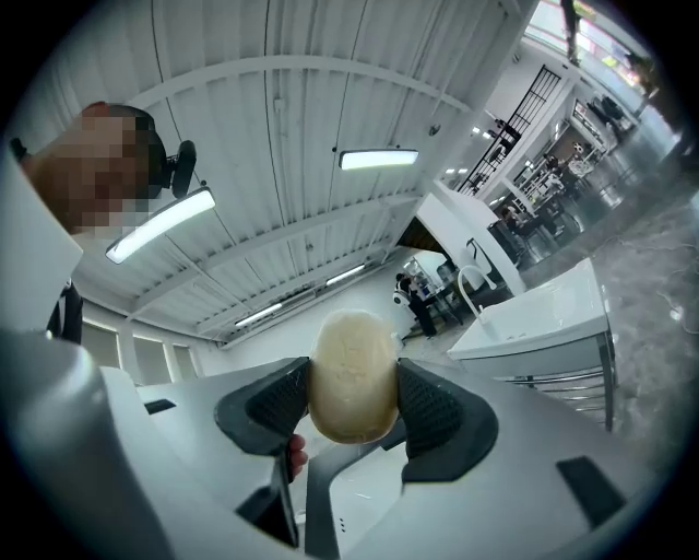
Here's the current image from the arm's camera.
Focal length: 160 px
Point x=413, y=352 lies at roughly 345 cm from the camera.
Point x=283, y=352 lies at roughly 412 cm from the camera.
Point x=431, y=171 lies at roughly 261 cm from the camera.
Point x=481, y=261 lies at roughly 292 cm from the camera.
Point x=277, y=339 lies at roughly 421 cm from the camera.
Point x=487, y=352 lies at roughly 55 cm from the camera.
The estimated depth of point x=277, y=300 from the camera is 400 cm.
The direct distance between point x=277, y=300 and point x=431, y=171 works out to 448 cm.
